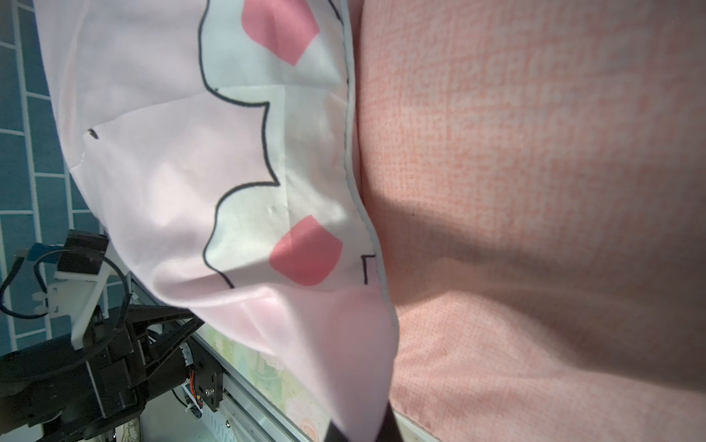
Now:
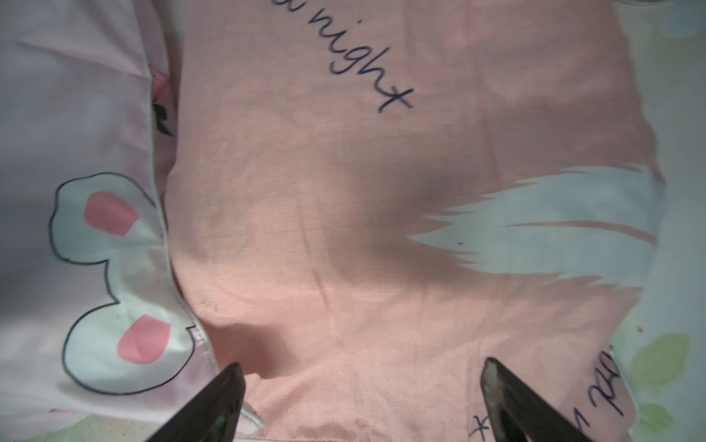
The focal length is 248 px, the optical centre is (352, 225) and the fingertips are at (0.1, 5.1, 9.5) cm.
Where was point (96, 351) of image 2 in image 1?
[244, 254]
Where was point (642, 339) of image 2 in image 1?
out of view
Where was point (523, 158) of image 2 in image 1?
out of view
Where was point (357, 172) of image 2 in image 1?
out of view
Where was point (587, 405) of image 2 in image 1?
out of view
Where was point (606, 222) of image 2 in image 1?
out of view
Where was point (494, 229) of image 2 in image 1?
out of view
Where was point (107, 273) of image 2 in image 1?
[265, 127]
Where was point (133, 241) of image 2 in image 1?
[307, 77]
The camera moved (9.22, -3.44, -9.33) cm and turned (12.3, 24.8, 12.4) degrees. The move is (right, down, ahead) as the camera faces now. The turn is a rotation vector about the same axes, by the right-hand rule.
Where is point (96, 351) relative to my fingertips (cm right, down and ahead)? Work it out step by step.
Match in image 1: (244, 254)
Lens distortion: small, but non-square pixels can throw off triangulation
Estimated depth ≈ 16.1 cm
Right of the camera ≈ -16.7 cm
Down from the camera ≈ 7.7 cm
From the fingertips = (right, down, depth) - fingertips = (-16.7, 7.7, 16.1) - (0.1, 5.1, 9.5) = (-16.8, 2.6, 6.6) cm
Would closing now pinch that exact spot? no
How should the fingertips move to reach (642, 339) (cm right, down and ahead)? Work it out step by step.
Match in image 1: out of view, so can't triangulate
Estimated depth ≈ 20.3 cm
Right of the camera ≈ 23.9 cm
Down from the camera ≈ 8.7 cm
From the fingertips = (right, down, depth) - fingertips = (23.9, 8.7, 20.3) - (0.1, 5.1, 9.5) = (23.8, 3.6, 10.8) cm
Would closing now pinch that exact spot? no
